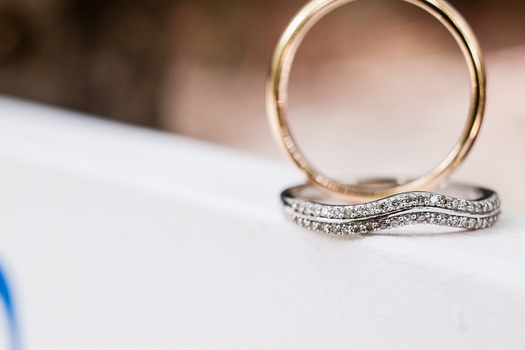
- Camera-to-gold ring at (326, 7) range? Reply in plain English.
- It's about 12.9 cm away.
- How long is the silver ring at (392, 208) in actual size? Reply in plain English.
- around 2.0 cm
